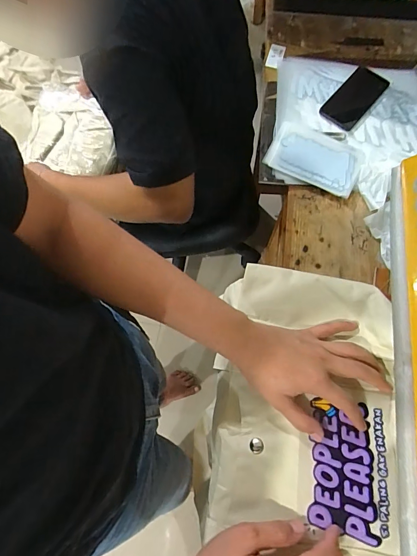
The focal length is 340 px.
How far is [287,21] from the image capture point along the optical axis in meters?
0.744

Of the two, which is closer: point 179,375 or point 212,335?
point 212,335

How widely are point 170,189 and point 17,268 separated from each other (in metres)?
0.321

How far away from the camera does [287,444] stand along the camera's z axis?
36.1 centimetres

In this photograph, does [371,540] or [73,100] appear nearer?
[371,540]

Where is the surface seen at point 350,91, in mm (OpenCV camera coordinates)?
(283, -372, 666)

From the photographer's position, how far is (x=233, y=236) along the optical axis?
1.040 meters

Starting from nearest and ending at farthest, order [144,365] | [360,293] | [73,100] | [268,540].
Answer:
[268,540], [360,293], [144,365], [73,100]

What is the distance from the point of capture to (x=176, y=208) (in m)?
0.576

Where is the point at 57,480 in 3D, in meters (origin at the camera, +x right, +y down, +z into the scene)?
(-0.131, 0.175, 0.305)

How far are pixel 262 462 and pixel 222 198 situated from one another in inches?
27.99

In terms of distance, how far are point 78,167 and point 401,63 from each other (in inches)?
29.60

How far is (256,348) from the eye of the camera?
34.7 cm

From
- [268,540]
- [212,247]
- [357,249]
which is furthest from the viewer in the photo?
[212,247]

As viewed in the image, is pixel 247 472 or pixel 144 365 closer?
pixel 247 472

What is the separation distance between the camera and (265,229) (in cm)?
144.1

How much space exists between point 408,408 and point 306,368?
0.607ft

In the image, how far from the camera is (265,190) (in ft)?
4.404

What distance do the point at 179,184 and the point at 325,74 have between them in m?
0.430

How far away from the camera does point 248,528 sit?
0.315m

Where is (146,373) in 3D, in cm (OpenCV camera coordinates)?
(-8.8, 13.5, 49.3)

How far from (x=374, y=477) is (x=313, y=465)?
60mm

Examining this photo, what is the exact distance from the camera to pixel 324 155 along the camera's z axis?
0.632 m
